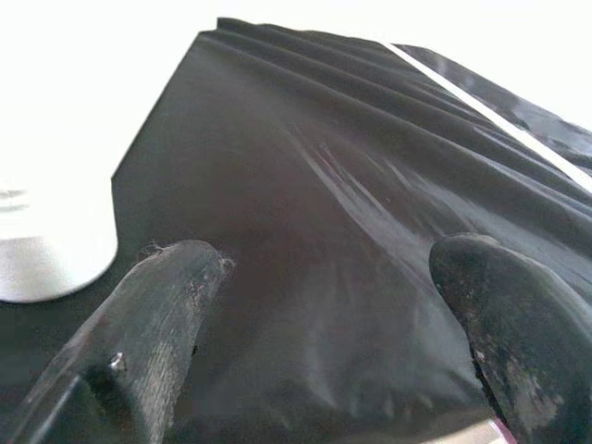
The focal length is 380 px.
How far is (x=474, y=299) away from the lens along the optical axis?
78 millimetres

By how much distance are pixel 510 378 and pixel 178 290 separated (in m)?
0.065

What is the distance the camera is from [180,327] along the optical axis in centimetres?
7.3

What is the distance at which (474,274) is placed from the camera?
0.262ft

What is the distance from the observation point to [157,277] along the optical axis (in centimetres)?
7.2

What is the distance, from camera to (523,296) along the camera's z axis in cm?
6.8

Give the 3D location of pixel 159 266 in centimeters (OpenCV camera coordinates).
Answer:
(-2.8, 1.0, 7.6)

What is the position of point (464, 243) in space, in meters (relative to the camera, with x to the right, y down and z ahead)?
(0.039, 0.006, 0.085)

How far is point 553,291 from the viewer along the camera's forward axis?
0.066m

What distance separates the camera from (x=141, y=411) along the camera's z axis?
61 mm

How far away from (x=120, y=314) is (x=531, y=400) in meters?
0.072

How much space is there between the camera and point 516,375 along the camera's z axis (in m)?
0.066

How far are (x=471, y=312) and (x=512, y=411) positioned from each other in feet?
0.064

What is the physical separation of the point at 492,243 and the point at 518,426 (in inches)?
1.42

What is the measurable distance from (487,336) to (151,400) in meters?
0.064

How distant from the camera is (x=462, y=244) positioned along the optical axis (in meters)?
0.085

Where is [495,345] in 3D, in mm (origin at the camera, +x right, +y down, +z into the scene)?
(38, 25, 70)

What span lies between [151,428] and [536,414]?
0.217 ft
